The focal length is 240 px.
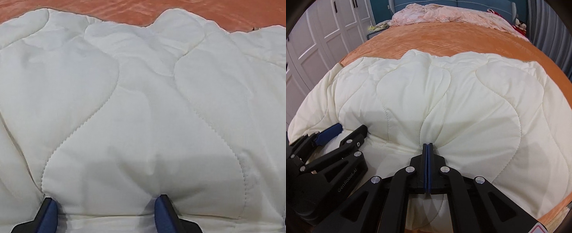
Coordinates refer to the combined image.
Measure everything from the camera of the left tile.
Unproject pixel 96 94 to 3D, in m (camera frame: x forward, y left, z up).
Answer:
(0.128, 0.025, 0.012)

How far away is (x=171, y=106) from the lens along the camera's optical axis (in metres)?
0.127

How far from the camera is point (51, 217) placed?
95 millimetres

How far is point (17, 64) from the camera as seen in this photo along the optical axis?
0.137 m

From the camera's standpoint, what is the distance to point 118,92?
0.130 meters

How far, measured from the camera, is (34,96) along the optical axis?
0.406 ft

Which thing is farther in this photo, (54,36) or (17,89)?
(54,36)

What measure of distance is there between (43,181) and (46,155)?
1.4cm

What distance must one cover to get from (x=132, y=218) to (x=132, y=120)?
0.050 m

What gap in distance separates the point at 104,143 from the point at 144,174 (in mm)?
25

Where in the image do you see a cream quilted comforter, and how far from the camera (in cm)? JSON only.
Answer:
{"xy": [104, 102], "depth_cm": 12.6}

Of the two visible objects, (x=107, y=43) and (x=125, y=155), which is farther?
(x=107, y=43)

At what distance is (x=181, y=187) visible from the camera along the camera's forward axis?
0.116 metres

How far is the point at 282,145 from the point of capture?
12.3cm

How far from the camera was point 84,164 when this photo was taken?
4.42 inches

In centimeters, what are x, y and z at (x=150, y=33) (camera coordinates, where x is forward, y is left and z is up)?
(17.8, -0.7, 6.3)

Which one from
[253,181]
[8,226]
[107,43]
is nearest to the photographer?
[8,226]

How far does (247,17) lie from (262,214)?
12.96 inches
